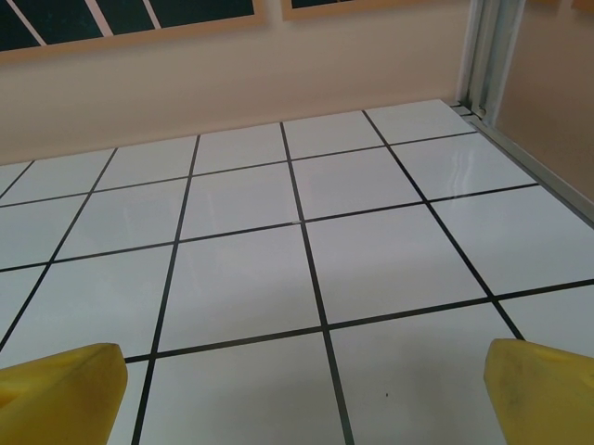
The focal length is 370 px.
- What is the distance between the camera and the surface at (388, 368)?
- Roughly 7.4 inches.
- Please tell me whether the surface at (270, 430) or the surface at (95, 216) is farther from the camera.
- The surface at (95, 216).
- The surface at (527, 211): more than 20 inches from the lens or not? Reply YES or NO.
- NO.
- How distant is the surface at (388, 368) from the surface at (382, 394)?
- Roughly 0.6 inches.
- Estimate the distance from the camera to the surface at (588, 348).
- Roughly 7.3 inches.
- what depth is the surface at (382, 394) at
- Roughly 7.0 inches.
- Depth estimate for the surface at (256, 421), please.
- Roughly 6.9 inches.
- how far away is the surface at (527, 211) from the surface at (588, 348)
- Roughly 4.5 inches.
